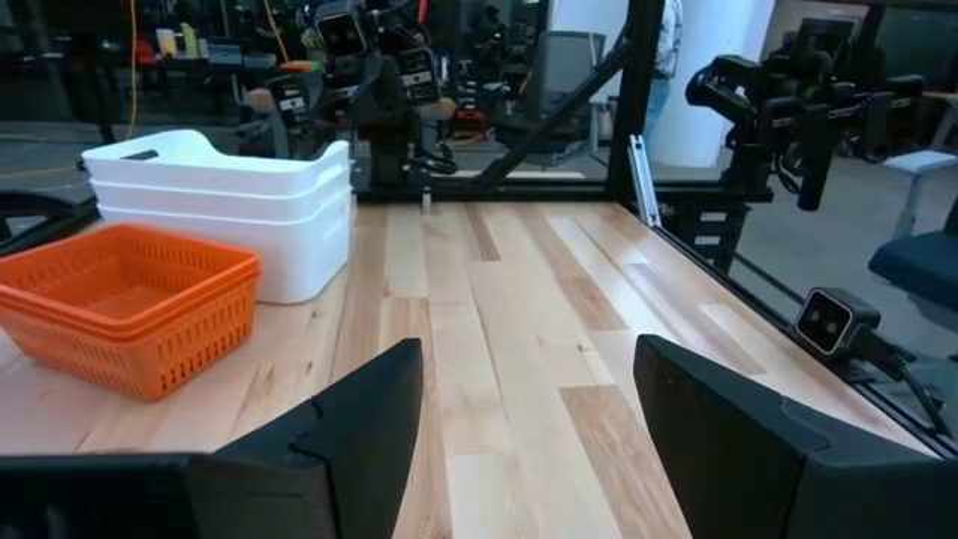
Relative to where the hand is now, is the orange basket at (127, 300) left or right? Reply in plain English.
Relative to my fingers, the orange basket at (127, 300) is on my left.
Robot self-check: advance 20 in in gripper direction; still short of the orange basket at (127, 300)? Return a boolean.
false
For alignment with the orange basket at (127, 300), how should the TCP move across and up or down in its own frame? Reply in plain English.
To line the gripper up with the orange basket at (127, 300) in its own frame, it should move 12.6 in to the left and 4.2 in down.
